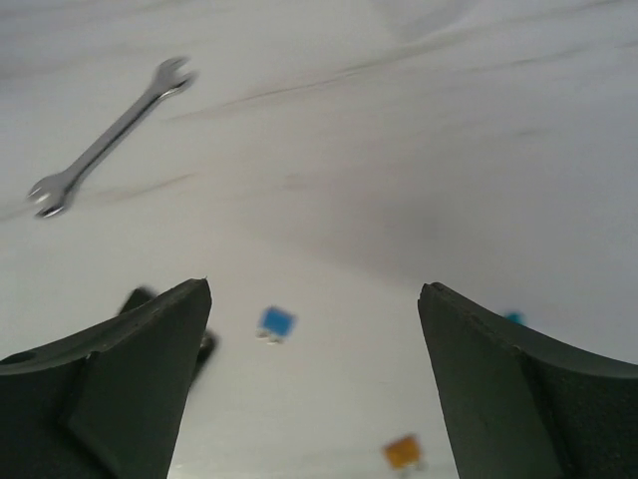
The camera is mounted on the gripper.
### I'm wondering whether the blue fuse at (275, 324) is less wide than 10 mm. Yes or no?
no

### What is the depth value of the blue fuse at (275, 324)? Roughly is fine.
Approximately 253 mm.

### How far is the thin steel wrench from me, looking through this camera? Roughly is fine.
291 mm, roughly.

